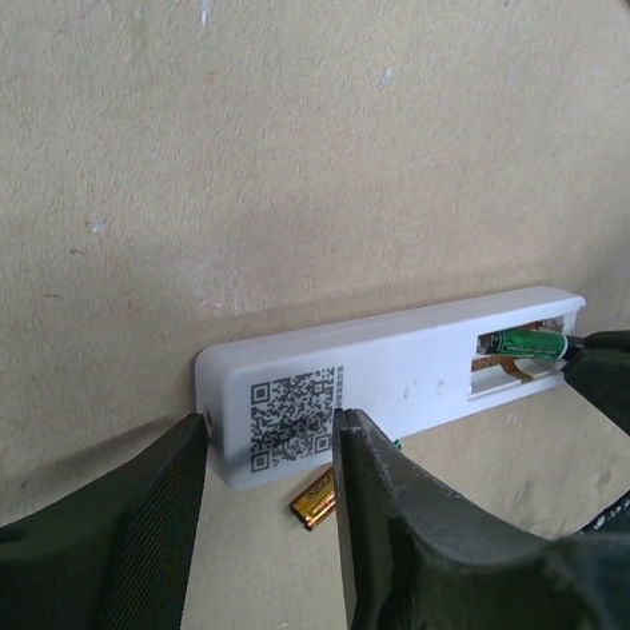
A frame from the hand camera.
> How far apart sideways are the gripper tips and the gold battery at (312, 506), and in what direction? Tell me briefly.
Roughly 0.010 metres right for the gold battery at (312, 506).
> What is the depth value of the dark green battery at (517, 343)? Tell me briefly.
Approximately 0.194 metres.
> how much do we shift the wrist sideways to center the fingers on the dark green battery at (517, 343)
Tell me briefly.
About 0.079 metres right, I think.
